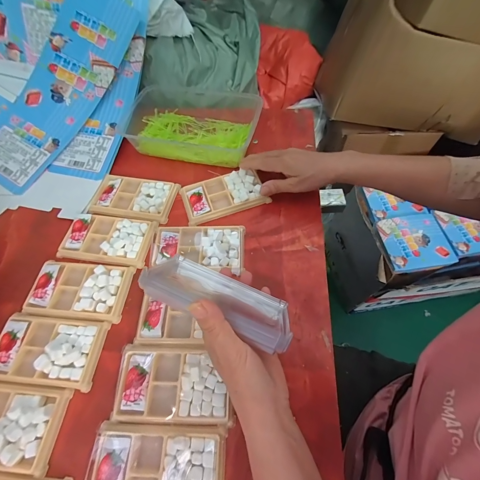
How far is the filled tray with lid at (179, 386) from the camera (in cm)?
29.0
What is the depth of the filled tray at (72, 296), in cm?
35.1
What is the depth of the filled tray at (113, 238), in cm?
38.8
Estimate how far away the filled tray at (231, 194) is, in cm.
41.3
